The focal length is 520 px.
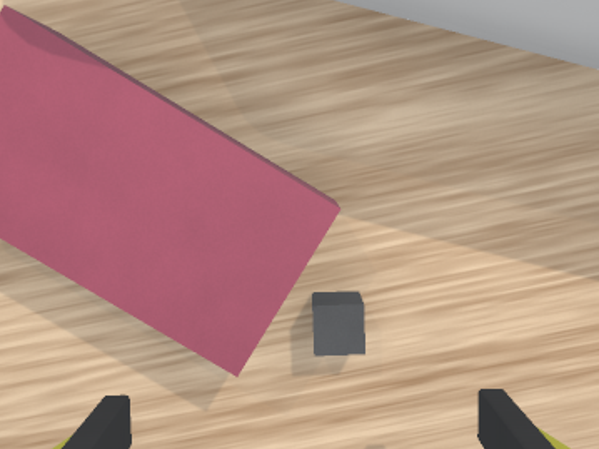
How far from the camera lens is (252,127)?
0.613 feet

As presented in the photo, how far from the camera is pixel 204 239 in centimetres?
15.9

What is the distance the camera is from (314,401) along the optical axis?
0.200m

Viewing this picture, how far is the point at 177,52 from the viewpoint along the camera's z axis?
0.184 meters

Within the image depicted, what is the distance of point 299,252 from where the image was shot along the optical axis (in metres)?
0.159

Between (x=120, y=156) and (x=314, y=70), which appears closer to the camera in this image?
(x=120, y=156)

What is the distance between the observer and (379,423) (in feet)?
0.659

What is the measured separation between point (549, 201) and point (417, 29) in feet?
0.260

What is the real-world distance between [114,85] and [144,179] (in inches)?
1.15

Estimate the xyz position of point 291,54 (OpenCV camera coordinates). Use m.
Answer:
(-0.003, -0.061, 0.183)

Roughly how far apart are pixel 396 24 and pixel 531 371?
0.139 m

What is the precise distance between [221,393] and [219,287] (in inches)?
2.35

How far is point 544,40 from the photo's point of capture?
0.548 feet

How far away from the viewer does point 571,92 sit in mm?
184

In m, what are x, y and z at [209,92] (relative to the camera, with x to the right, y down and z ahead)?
(-0.033, -0.048, 0.186)
